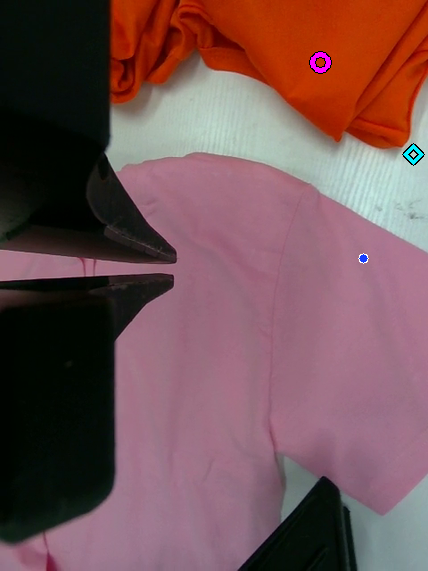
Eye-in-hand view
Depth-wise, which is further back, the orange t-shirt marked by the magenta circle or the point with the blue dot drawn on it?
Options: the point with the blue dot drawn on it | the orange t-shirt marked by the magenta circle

the point with the blue dot drawn on it

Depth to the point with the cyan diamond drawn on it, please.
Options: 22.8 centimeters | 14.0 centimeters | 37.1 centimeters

22.8 centimeters

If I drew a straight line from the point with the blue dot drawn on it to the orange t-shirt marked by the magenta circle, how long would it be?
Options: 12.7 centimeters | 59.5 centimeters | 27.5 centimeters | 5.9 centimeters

12.7 centimeters

